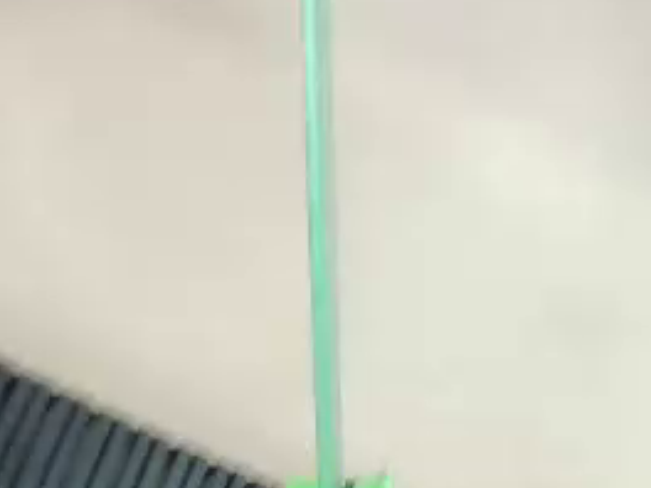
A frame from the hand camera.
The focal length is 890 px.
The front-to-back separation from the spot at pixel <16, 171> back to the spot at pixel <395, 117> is 70 millimeters.
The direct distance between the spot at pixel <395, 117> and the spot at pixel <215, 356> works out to 148 millimeters.
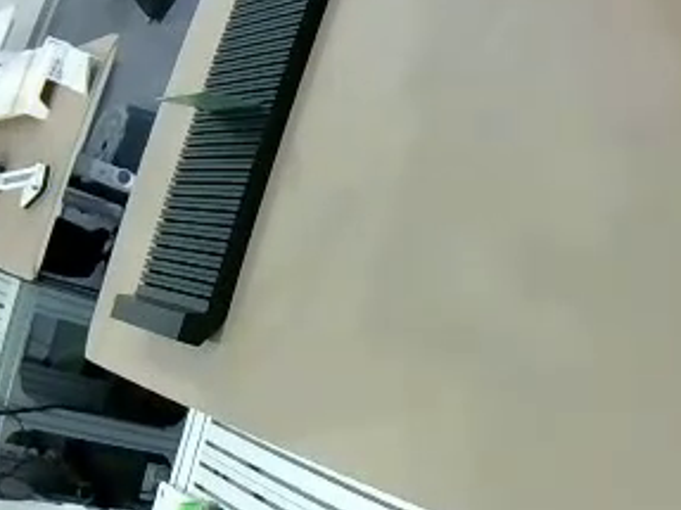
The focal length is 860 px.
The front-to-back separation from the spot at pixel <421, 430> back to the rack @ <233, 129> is 316 millimeters.
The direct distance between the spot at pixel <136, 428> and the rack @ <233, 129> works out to 1451 millimeters.
